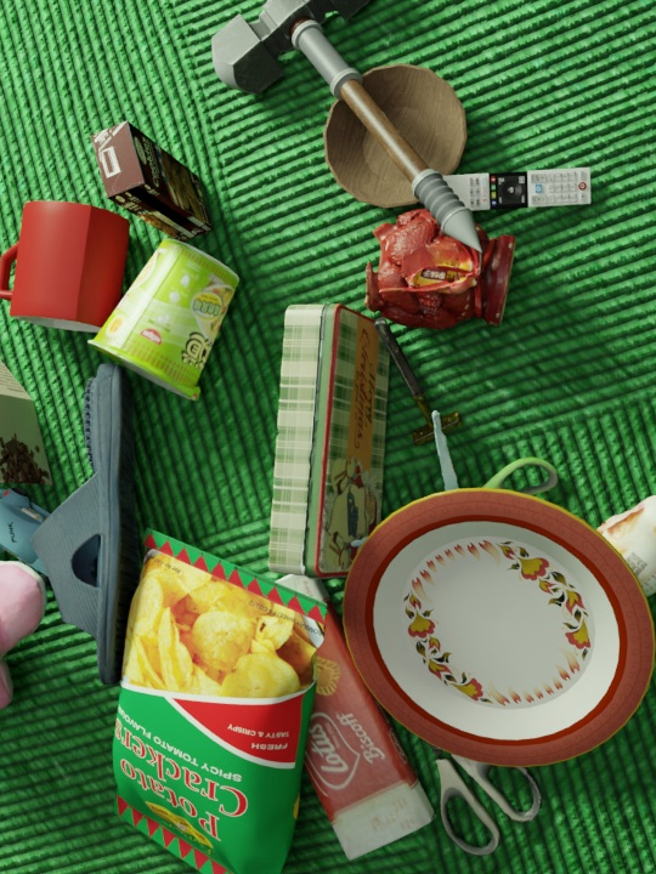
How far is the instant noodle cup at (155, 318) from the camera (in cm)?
91.6
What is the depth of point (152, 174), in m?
0.879
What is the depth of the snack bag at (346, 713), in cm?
88.5
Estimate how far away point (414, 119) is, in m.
0.888
